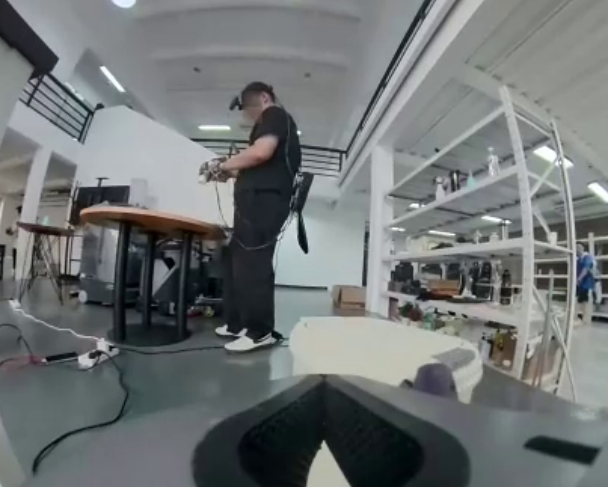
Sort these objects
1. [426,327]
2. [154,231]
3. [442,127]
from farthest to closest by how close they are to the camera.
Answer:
[442,127], [426,327], [154,231]

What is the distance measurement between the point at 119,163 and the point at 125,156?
0.172m

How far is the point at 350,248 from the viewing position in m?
6.032

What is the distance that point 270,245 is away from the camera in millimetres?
1288

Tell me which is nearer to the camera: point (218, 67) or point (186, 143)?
point (186, 143)

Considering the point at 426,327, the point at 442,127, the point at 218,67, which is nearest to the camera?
the point at 426,327

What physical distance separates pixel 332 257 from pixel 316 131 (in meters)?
4.425

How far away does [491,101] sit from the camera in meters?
1.911

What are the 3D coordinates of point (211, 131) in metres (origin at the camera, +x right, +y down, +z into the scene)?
(-3.352, -4.073, 7.701)

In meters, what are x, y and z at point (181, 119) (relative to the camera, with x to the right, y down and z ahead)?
(-4.276, -4.351, 7.093)

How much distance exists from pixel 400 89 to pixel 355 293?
2.564m

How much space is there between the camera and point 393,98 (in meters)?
2.384

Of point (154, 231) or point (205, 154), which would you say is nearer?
point (154, 231)

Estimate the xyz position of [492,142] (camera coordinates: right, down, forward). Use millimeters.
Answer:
(1388, -792, 1330)

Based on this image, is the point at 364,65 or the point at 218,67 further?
the point at 218,67

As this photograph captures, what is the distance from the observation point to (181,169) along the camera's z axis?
3622mm

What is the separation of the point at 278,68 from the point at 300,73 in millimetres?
581

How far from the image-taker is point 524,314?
0.823 meters

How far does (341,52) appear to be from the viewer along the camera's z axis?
4.393 m

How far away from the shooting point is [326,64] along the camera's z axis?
189.62 inches

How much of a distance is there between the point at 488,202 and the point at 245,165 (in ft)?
5.948

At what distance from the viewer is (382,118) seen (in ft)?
8.883

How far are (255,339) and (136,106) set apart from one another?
7.370m
